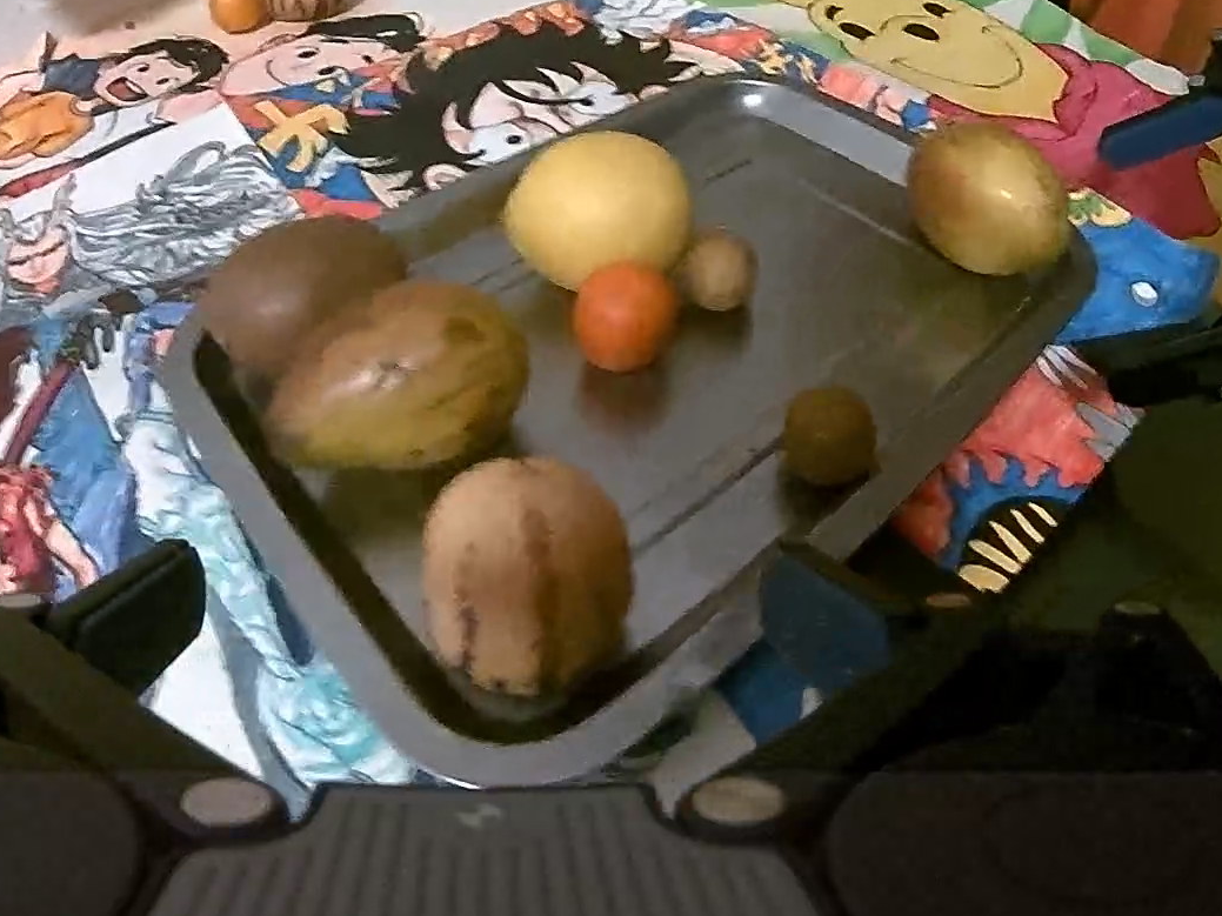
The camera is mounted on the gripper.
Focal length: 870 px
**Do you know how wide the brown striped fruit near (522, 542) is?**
I'd say 0.045 metres.

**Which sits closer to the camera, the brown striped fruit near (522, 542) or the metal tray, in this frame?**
I'd say the brown striped fruit.

